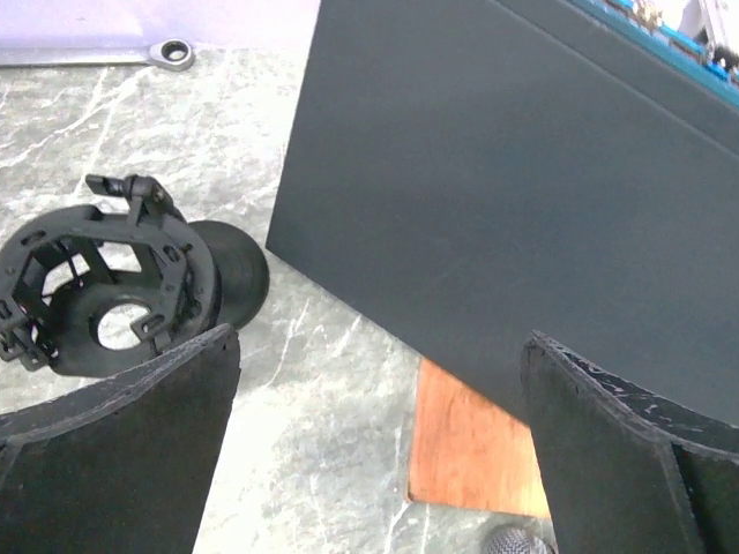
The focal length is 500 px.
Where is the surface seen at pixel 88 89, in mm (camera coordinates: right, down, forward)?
(-278, -186, 509)

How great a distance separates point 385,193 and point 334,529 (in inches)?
10.90

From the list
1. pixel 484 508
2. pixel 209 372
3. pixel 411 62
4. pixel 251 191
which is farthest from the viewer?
pixel 251 191

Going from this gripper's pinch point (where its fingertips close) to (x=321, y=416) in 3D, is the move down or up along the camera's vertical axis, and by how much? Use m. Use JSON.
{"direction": "down", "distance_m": 0.102}

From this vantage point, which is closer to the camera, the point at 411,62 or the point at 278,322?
the point at 411,62

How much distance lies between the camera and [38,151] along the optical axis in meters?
0.485

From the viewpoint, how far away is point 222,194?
19.25 inches

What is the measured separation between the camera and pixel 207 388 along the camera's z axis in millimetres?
125

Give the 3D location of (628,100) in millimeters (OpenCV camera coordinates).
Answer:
(123, -83, 228)

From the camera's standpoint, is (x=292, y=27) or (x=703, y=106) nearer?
(x=703, y=106)

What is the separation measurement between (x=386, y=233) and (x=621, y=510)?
293 millimetres

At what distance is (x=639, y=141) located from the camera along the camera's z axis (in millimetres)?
236

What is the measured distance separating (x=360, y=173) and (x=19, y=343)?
21.2 centimetres

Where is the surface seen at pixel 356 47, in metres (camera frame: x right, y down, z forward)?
(-0.007, -0.130, 0.283)

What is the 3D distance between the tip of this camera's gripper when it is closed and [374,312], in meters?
0.276

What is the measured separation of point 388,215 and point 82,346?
0.658ft

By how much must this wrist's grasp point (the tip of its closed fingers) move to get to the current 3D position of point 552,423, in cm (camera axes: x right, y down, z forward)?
(4.0, 1.6, -3.5)

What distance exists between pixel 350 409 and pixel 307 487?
7.3 centimetres

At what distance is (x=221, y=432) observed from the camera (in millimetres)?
136

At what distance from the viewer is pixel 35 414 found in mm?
87

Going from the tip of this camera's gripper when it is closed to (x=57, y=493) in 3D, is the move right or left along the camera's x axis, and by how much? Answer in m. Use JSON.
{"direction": "left", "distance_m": 0.047}

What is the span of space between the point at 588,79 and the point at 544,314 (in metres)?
0.159

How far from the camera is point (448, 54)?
0.849 ft

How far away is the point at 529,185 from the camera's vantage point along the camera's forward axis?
28.1cm

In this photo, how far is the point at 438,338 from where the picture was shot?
1.331 ft

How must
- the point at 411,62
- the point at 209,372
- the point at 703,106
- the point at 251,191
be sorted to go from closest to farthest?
the point at 209,372 < the point at 703,106 < the point at 411,62 < the point at 251,191
